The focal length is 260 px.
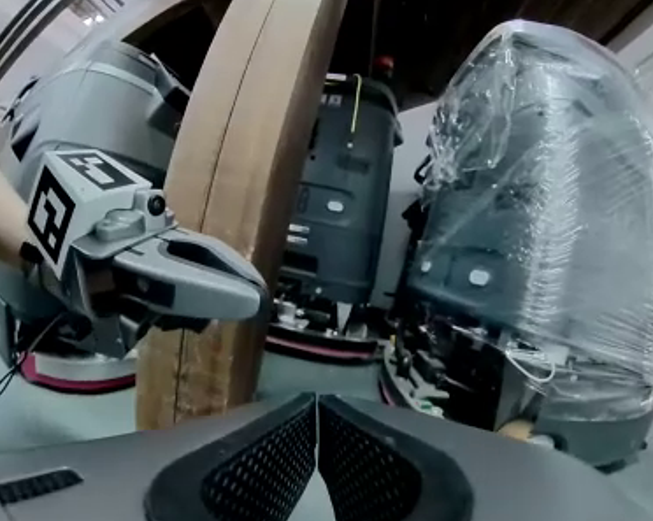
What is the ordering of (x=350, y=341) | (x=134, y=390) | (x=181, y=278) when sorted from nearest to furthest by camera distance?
(x=181, y=278), (x=134, y=390), (x=350, y=341)

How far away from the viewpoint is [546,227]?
0.41 m

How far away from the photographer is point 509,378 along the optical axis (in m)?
0.44

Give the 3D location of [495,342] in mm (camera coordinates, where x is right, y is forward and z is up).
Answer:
(337, 465, -162)

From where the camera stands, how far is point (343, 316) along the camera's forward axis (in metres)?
1.02

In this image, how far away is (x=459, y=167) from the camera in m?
0.64

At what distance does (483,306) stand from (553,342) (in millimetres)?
154

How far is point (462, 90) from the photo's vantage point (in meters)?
0.65

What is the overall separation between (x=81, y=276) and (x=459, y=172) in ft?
2.47

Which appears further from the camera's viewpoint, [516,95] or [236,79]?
[516,95]

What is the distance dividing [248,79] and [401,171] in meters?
1.50

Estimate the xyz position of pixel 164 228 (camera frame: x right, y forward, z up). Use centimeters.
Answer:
(-14.6, 21.5, 2.9)

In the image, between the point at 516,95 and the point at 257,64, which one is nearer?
the point at 257,64

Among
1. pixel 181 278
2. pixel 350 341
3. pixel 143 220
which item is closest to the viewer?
pixel 181 278

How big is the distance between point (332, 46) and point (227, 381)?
0.61 metres

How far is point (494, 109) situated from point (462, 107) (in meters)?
0.14

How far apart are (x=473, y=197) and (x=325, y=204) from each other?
473 millimetres

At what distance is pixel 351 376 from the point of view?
2.695 ft

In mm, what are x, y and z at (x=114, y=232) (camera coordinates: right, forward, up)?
(-153, 161, 21)

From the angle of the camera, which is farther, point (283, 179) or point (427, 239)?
point (427, 239)

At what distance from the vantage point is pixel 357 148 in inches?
35.03

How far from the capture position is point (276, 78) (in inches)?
12.47

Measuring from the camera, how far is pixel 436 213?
743 millimetres
